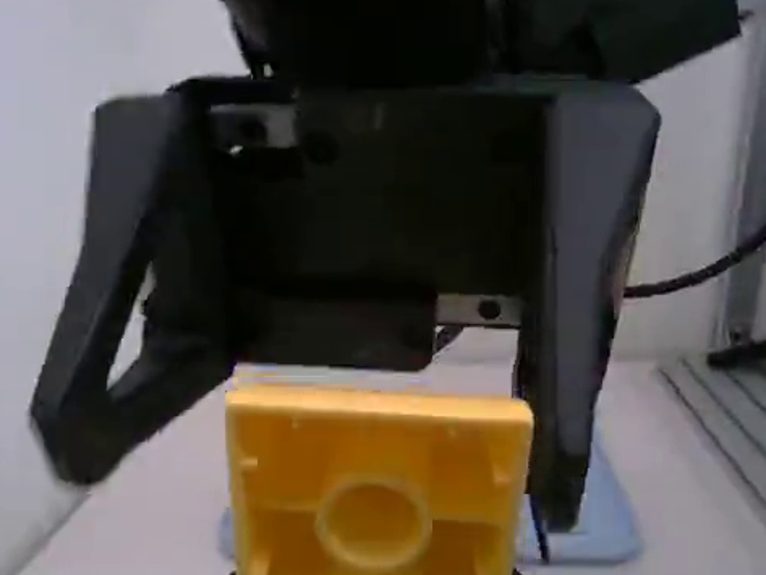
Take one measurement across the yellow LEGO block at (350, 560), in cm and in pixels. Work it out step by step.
True size: about 3.1 cm
Edges: (239, 554), (510, 570)
Size in pixels = sqrt((510 - 239)^2 + (570 - 554)^2) = 271 px
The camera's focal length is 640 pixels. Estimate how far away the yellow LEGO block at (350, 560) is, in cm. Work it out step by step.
Depth = focal length * true size / size in pixels = 640 * 3.1 / 271 = 7.3 cm
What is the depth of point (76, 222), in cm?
70.9
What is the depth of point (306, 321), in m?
0.158
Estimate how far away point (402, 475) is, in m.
0.068
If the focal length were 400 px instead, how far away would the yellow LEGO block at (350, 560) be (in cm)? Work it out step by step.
Depth = focal length * true size / size in pixels = 400 * 3.1 / 271 = 4.6 cm
